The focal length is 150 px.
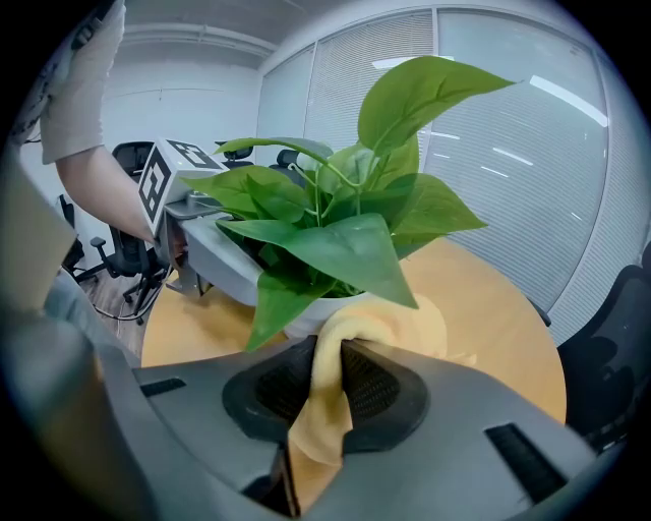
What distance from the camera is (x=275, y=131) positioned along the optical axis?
57.60 inches

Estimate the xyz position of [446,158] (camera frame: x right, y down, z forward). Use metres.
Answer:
(0.639, -0.552, 0.623)

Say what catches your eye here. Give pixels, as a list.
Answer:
- cloth (427, 320)

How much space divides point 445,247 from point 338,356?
0.65m

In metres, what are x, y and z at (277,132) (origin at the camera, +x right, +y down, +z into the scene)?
(-0.589, -1.475, 1.441)

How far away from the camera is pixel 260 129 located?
163.9 centimetres

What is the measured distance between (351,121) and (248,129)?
5.673 feet

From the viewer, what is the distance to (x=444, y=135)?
22.88 inches

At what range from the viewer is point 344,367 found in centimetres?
9.3

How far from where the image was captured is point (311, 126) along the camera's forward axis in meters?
1.13

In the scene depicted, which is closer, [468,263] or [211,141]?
[468,263]

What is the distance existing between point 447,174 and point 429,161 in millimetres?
123

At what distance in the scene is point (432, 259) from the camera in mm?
419

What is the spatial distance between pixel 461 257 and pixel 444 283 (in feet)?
0.90

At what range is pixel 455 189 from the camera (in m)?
0.65

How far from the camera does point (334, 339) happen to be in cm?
9.6
